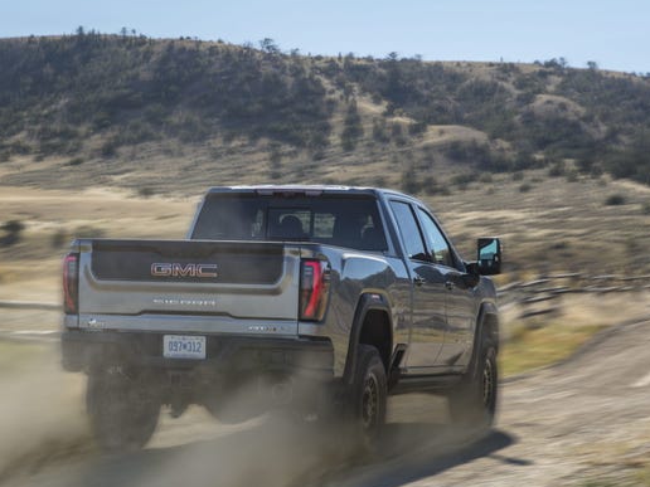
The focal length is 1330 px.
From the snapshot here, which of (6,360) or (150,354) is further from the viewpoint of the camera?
(6,360)

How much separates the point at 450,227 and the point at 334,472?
35.6m

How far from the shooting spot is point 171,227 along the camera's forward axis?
146 feet

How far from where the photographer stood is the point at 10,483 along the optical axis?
28.3 ft

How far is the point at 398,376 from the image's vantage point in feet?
33.2

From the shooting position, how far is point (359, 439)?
29.9 feet

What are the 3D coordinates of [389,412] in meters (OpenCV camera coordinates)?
(0.64, 1.67, 13.21)

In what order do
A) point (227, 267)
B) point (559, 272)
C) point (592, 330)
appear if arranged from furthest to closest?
point (559, 272)
point (592, 330)
point (227, 267)

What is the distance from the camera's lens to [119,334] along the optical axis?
8919 mm

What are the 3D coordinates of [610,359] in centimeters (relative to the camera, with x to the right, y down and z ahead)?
(355, 144, 1675)

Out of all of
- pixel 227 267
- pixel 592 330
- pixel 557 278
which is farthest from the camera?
pixel 557 278

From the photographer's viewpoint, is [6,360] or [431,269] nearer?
[431,269]

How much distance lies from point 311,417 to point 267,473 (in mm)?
485

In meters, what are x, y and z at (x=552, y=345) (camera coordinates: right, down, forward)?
(3.23, 1.45, 19.05)

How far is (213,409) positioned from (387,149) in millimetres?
61983

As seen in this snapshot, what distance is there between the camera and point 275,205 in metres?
10.5

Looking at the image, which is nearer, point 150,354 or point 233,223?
point 150,354

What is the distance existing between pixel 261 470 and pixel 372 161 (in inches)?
2327

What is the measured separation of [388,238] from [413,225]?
88 cm

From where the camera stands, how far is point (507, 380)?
16.0 m

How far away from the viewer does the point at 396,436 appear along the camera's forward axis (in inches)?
444

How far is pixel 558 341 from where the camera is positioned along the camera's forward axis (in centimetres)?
1937

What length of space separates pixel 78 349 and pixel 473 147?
61.2 meters
